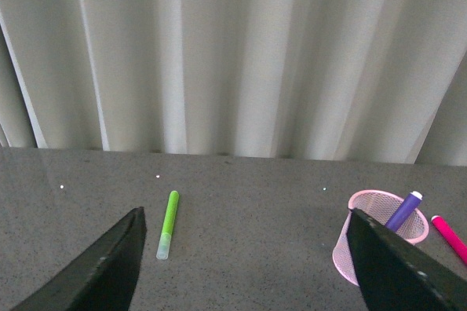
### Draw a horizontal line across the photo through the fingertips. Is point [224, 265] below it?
Yes.

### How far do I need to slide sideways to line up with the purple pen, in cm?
Right by 23.3 centimeters.

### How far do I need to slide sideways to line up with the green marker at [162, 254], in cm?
Left by 8.0 centimeters.

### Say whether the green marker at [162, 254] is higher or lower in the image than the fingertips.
Lower.

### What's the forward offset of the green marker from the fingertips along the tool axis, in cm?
22.1 centimeters.

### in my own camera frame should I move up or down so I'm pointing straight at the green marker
Down.

